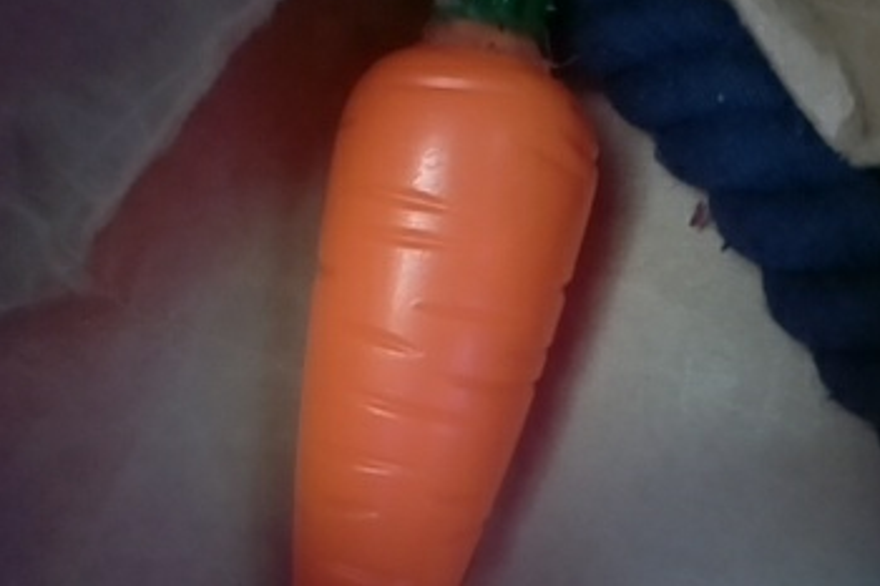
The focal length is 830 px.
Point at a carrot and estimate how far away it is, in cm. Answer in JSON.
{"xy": [466, 154], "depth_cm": 8.6}
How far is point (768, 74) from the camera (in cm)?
8.3
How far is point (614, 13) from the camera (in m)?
0.091
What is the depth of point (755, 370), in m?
0.096
